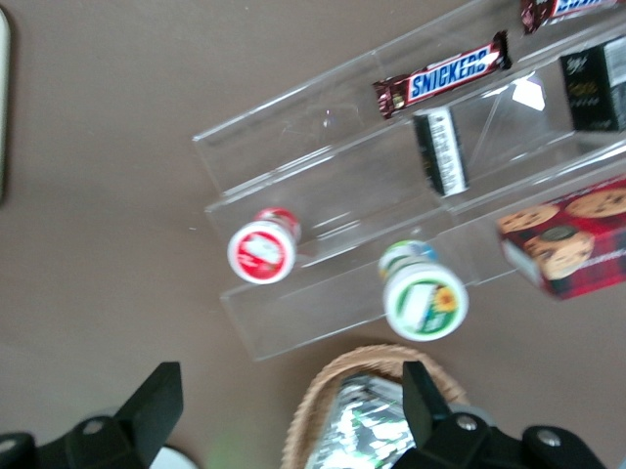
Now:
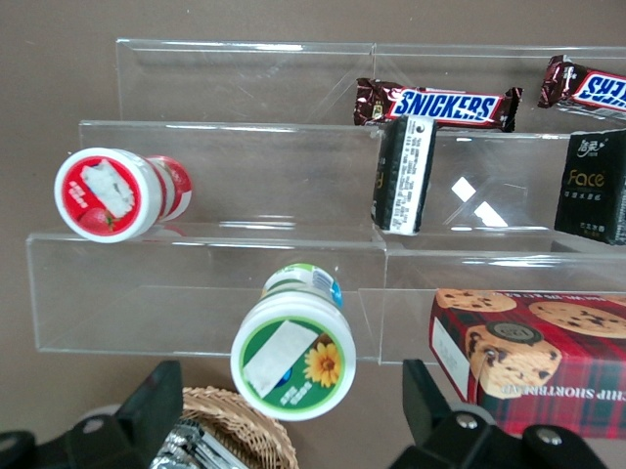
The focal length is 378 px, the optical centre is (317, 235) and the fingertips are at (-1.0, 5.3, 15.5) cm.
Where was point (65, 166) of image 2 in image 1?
[232, 247]
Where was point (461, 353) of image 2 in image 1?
[526, 260]
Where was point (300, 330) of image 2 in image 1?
[423, 287]
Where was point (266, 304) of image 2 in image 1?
[394, 280]
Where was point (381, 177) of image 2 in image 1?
[426, 160]
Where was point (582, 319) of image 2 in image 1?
[606, 204]
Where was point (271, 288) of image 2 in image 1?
[388, 268]
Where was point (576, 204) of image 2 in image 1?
[582, 110]
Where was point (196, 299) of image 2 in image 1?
[339, 292]
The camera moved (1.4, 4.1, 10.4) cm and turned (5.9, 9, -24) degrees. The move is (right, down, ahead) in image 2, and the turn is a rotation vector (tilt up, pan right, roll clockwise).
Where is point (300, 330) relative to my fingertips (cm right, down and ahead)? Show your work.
Match in image 1: (423, 287)
Lens distortion: small
Without the rotation = (423, 287) rotated by (-5.9, -9, 24) degrees = (327, 351)
Parallax in x = 327 − 300 = 27 px
Pixels from centre = 327 − 317 = 10 px
Depth = (focal length × move right − pixels from centre × move ahead) ÷ parallax = (378 × 1.4 − 10 × 10.4) ÷ 27 = (529.2 − 104) ÷ 27 = 425.2 ÷ 27 = 15.7 cm
Right of the camera = (x − centre x) × depth ÷ focal length = (300 − 317) × 15.7 ÷ 378 = -0.7 cm
Down from the camera = (y − centre y) × depth ÷ focal length = (330 − 235) × 15.7 ÷ 378 = 3.9 cm
From the fingertips = (right, down, depth) − fingertips = (-0.7, 3.9, 15.7) − (-1.0, 5.3, 15.5) = (0.3, -1.4, 0.2) cm
Between the fingers? maybe
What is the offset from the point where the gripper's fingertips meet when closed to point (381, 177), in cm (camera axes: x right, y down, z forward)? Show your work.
Match in image 1: (426, 160)
Lens distortion: small
Without the rotation = (426, 160) rotated by (-5.9, -9, 24) degrees = (377, 237)
Parallax in y = 237 − 177 = 60 px
Pixels from centre = 237 − 235 = 2 px
Depth = (focal length × move down − pixels from centre × move ahead) ÷ parallax = (378 × 4.1 − 2 × 10.4) ÷ 60 = (1549.8 − 20.8) ÷ 60 = 1529 ÷ 60 = 25.5 cm
Right of the camera = (x − centre x) × depth ÷ focal length = (381 − 317) × 25.5 ÷ 378 = 4.3 cm
Down from the camera = (y − centre y) × depth ÷ focal length = (177 − 235) × 25.5 ÷ 378 = -3.9 cm
From the fingertips = (right, down, depth) − fingertips = (4.3, -3.9, 25.5) − (-1.0, 5.3, 15.5) = (5.3, -9.2, 10.0) cm
Between the fingers? no
